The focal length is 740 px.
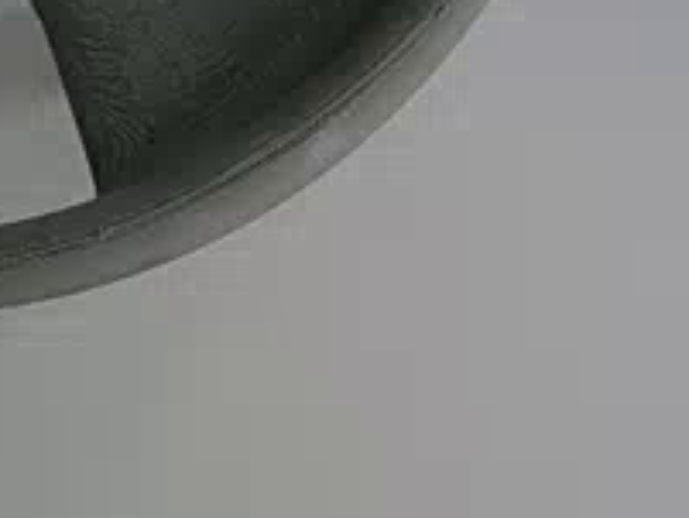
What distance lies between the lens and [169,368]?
13.92 inches

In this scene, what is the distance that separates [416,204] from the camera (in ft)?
1.192

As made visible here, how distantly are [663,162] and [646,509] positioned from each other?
167mm

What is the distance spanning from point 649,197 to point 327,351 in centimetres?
17.2

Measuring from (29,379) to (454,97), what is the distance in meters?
0.248

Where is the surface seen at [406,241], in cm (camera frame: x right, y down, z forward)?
(2.8, -0.8, 36.3)

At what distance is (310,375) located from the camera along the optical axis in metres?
0.358

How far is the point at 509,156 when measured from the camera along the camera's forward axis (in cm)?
36.7

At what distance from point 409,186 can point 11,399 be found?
0.723 ft

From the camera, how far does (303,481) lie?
1.173 feet

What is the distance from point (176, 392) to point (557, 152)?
21.7 centimetres

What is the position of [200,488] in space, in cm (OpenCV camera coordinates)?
(-7.1, 11.2, 35.4)

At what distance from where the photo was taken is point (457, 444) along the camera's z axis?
0.363m

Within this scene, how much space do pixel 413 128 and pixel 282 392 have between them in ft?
0.467

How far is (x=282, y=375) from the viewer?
358 mm

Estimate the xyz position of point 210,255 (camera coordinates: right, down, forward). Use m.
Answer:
(-0.066, -0.002, 0.356)

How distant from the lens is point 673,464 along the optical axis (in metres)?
0.371

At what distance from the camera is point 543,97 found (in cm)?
36.9
